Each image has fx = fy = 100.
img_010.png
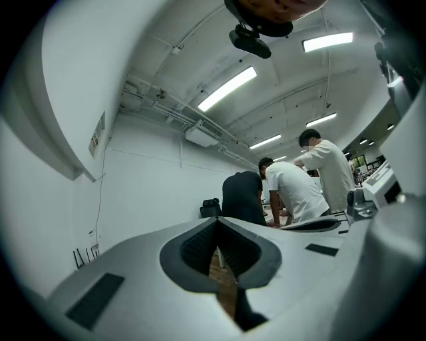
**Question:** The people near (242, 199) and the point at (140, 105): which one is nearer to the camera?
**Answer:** the people near (242, 199)

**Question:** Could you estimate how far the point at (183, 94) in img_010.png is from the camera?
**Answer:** 171cm

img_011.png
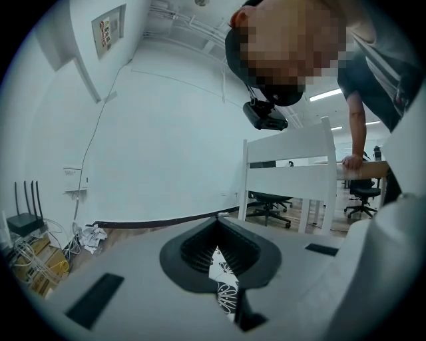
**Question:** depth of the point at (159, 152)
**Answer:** 108cm

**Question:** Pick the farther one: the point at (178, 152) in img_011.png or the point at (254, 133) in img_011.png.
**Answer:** the point at (254, 133) in img_011.png

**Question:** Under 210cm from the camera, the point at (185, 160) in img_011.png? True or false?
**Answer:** true

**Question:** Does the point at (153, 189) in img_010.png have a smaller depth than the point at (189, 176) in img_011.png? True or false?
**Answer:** false

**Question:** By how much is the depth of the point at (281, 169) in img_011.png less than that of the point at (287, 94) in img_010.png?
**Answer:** 158cm

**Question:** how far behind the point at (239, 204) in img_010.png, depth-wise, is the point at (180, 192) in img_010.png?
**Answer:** 156cm

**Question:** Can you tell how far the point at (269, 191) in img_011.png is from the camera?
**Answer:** 36cm

